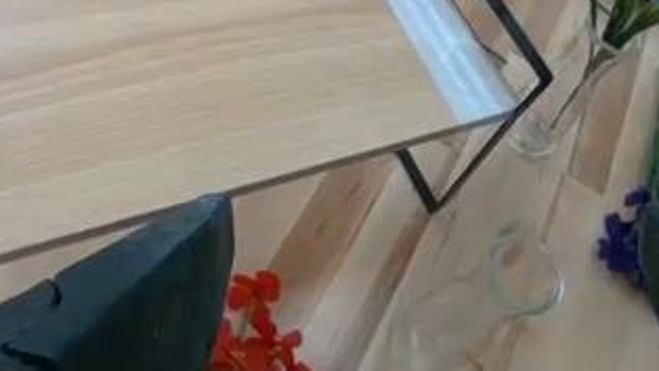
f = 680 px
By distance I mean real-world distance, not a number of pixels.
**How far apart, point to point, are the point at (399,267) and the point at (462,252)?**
5.5 centimeters.

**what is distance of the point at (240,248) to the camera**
48.3 centimeters.

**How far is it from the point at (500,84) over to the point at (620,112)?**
28.8 centimeters.

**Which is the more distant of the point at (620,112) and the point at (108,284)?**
The point at (620,112).

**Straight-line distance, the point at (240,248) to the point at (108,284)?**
40.8 centimeters.

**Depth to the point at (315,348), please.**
46.3 centimeters.

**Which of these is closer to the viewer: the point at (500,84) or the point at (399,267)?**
The point at (500,84).

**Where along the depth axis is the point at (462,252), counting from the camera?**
52.6 centimeters.

